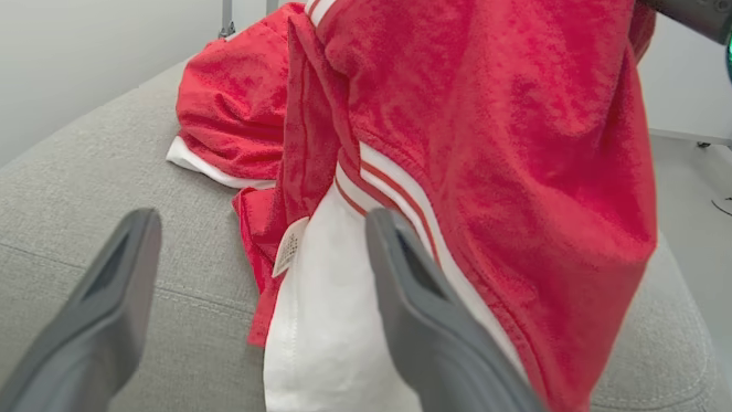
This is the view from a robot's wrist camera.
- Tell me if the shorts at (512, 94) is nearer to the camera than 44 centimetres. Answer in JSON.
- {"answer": true}
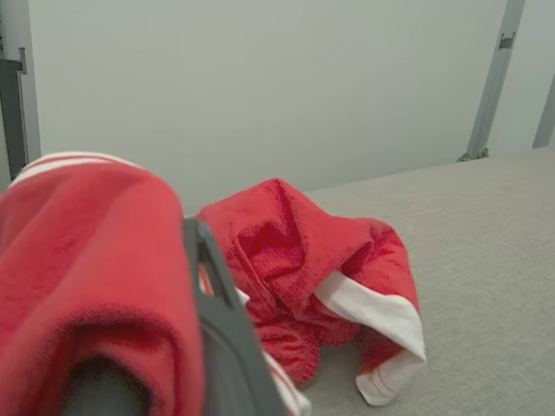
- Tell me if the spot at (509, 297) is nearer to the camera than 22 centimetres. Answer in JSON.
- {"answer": false}
